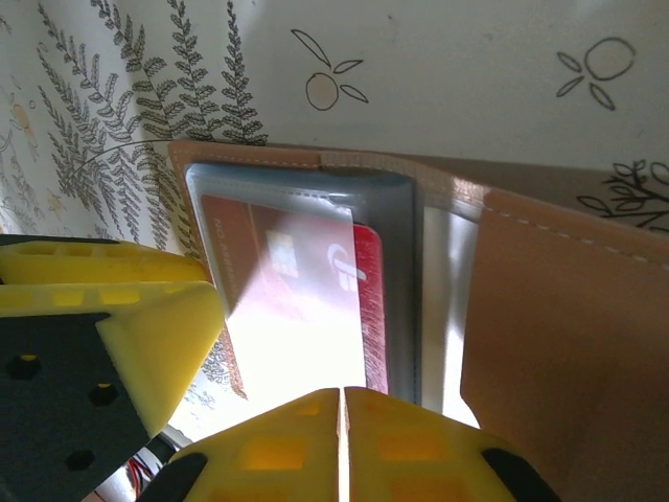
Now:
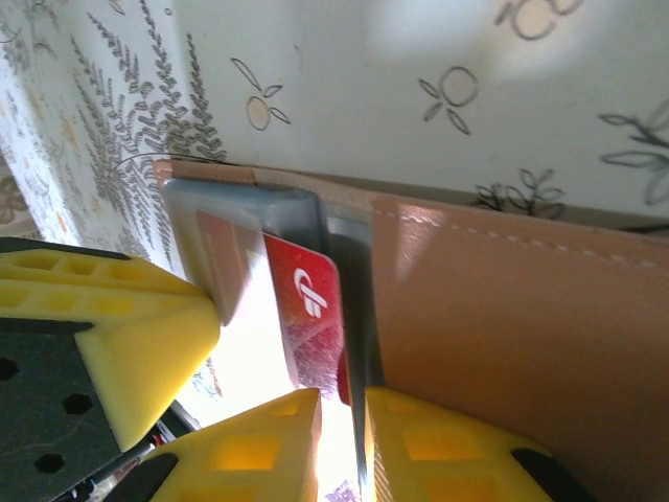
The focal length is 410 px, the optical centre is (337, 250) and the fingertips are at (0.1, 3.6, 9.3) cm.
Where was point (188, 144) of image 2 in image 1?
[211, 129]
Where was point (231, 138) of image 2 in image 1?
[278, 120]
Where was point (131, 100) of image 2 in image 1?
[127, 80]
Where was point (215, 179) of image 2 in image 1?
[261, 164]
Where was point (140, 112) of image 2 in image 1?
[140, 93]
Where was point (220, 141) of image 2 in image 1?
[259, 124]
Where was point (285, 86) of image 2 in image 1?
[367, 60]
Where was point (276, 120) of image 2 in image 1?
[348, 99]
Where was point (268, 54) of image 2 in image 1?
[348, 24]
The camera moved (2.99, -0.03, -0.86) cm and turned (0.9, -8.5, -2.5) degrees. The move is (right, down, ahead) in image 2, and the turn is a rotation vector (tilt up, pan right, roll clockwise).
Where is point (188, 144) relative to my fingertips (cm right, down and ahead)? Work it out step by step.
In image 1: (211, 129)
Lens distortion: small
Corrected for the turn = (211, 129) rotated by (-0.9, 8.5, 2.5) degrees = (280, 136)
Shift in x = 280 - 188 = 92 px
Pixels from centre = 280 - 337 = -57 px
Depth = (focal length * move right - pixels from centre * move ahead) / shift = (410 * 2.99 - (-57) * (-0.86)) / 92 = (1225.9 - 49.02) / 92 = 1176.88 / 92 = 12.8 cm
Right of the camera = (x - centre x) * depth / focal length = (188 - 337) * 12.8 / 410 = -4.7 cm
Down from the camera = (y - centre y) * depth / focal length = (144 - 250) * 12.8 / 410 = -3.3 cm
From the fingertips = (right, down, depth) - fingertips = (-4.7, -3.3, 12.8) - (0.1, 3.6, 9.3) = (-4.8, -6.9, 3.5) cm
Would the fingertips close on that exact spot? no
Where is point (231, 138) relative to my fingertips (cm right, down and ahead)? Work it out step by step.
In image 1: (278, 120)
Lens distortion: small
Corrected for the turn = (278, 120) rotated by (-0.9, 8.5, 2.5) degrees = (345, 127)
Shift in x = 345 - 231 = 114 px
Pixels from centre = 345 - 337 = 8 px
Depth = (focal length * move right - pixels from centre * move ahead) / shift = (410 * 2.99 - 8 * (-0.86)) / 114 = (1225.9 - (-6.88)) / 114 = 1232.78 / 114 = 10.8 cm
Right of the camera = (x - centre x) * depth / focal length = (231 - 337) * 10.8 / 410 = -2.8 cm
Down from the camera = (y - centre y) * depth / focal length = (138 - 250) * 10.8 / 410 = -3.0 cm
From the fingertips = (right, down, depth) - fingertips = (-2.8, -3.0, 10.8) - (0.1, 3.6, 9.3) = (-2.9, -6.6, 1.5) cm
Would the fingertips close on that exact spot? no
